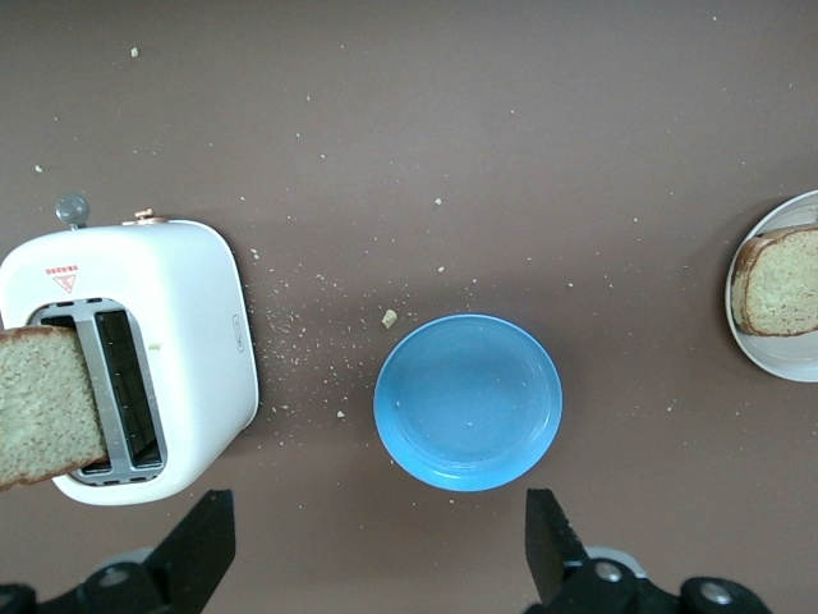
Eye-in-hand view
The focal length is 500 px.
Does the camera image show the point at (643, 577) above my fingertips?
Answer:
No
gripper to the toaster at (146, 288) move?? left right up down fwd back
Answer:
Left by 18.8 cm, up by 6.2 cm and forward by 20.6 cm
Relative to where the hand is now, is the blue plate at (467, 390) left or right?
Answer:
Right
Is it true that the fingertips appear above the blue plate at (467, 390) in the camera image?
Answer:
No
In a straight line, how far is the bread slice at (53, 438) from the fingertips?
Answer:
About 31.3 cm
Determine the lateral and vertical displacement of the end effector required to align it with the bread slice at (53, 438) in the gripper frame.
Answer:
Left by 24.9 cm and down by 4.4 cm
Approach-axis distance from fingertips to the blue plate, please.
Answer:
About 37.1 cm
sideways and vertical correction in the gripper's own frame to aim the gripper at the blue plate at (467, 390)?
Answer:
Right by 6.8 cm and down by 5.5 cm
